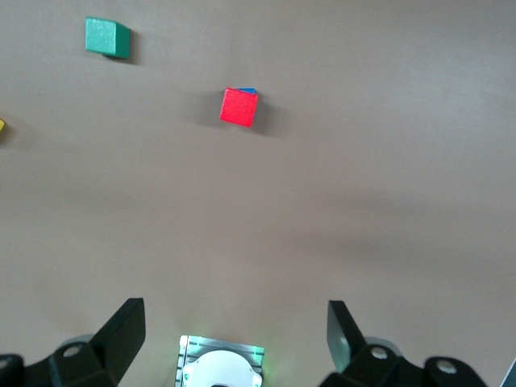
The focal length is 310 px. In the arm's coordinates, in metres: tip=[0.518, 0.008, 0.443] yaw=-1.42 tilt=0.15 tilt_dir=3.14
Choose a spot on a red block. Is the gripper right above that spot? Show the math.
Red block: pixel (239, 104)
Spot straight below the gripper: (257, 164)
Gap right in the picture ≈ -0.025 m
Gap up in the picture ≈ 0.109 m
Picture right, in the arm's axes = (cos(yaw), sin(yaw)) = (cos(-1.42), sin(-1.42)) = (0.150, -0.989)
Picture up, in the arm's axes = (-sin(yaw), cos(yaw)) = (0.989, 0.150)
Move = gap right × picture right + gap up × picture up = -0.025 × (0.150, -0.989) + 0.109 × (0.989, 0.150) = (0.104, 0.041) m
Goal = tip + move = (0.518, 0.008) + (0.104, 0.041) = (0.622, 0.049) m
Distance to move = √(0.104² + 0.041²) = 0.112 m
Lined up (within 0.02 m)? 0.112 ≥ 0.02, so no
